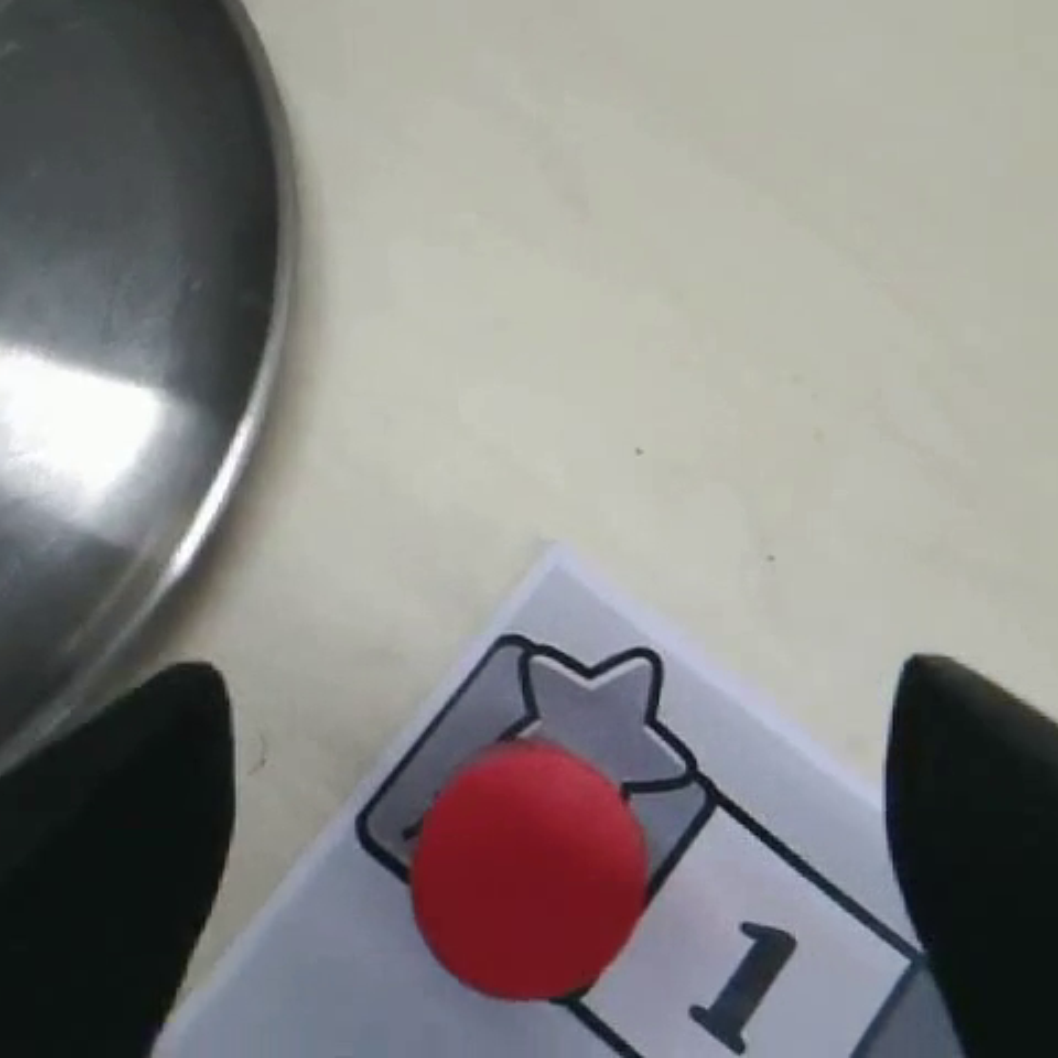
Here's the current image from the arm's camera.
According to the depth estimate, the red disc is 15.3 cm from the camera.
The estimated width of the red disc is 3.3 cm.
